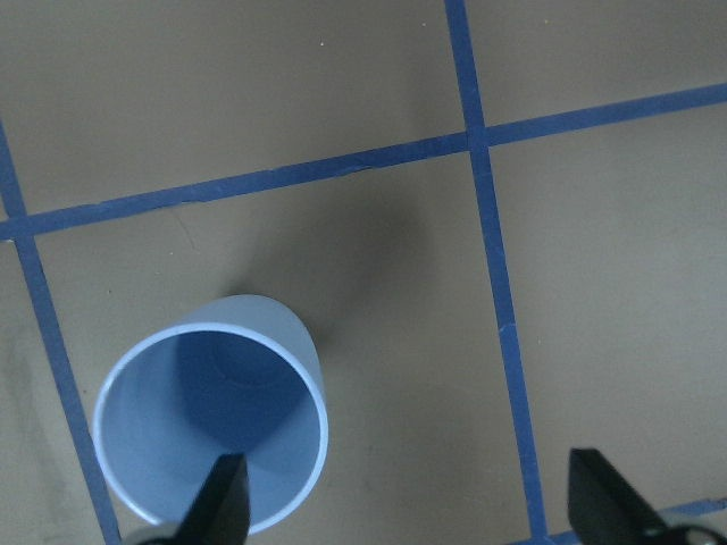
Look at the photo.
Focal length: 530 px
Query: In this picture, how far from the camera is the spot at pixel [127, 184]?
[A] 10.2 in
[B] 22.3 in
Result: A
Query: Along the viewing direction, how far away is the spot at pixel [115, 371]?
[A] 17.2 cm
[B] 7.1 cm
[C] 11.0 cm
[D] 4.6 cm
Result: A
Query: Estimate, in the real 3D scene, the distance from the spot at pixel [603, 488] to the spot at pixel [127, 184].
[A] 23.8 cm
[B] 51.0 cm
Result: A
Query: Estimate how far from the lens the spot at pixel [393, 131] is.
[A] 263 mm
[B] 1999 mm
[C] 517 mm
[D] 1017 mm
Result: A
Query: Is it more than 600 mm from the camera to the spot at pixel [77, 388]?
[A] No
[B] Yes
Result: A
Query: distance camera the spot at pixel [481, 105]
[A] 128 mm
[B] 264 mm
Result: B
